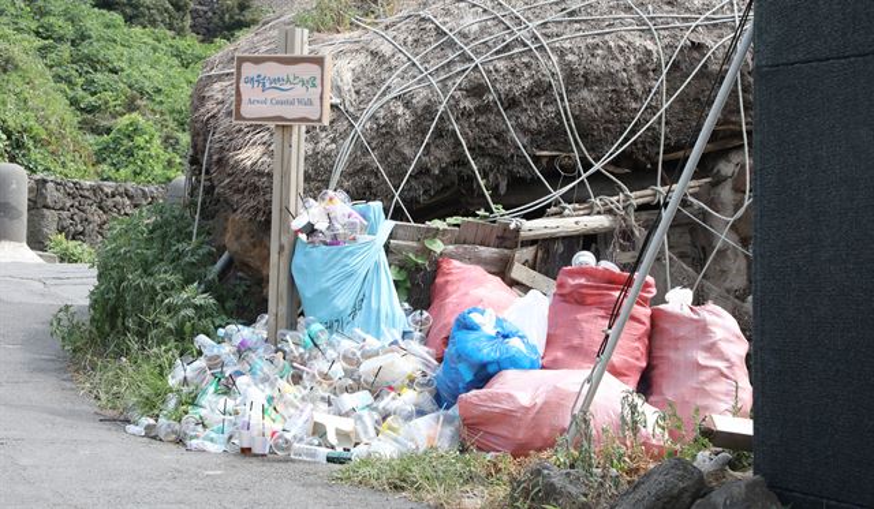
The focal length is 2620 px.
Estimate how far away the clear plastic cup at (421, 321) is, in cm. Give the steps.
Edges: (407, 321), (432, 321)
Real span ≈ 15.1 cm
Span in the image = 432 − 407 = 25 px
Distance from the camera = focal length × real span ÷ span in the image = 2620 × 15.1 ÷ 25 = 1582.5 cm
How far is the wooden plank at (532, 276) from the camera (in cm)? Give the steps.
Edges: (510, 269), (554, 290)
Real span ≈ 31.4 cm
Span in the image = √((554 − 510)² + (290 − 269)²) = 49 px
Distance from the camera = focal length × real span ÷ span in the image = 2620 × 31.4 ÷ 49 = 1678.9 cm
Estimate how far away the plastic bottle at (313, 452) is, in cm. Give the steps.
Edges: (290, 450), (327, 455)
Real span ≈ 18.6 cm
Span in the image = √((327 − 290)² + (455 − 450)²) = 37 px
Distance from the camera = focal length × real span ÷ span in the image = 2620 × 18.6 ÷ 37 = 1317.1 cm
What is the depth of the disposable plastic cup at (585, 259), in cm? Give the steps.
Edges: (570, 261), (597, 261)
Real span ≈ 15.0 cm
Span in the image = 597 − 570 = 27 px
Distance from the camera = focal length × real span ÷ span in the image = 2620 × 15.0 ÷ 27 = 1455.6 cm
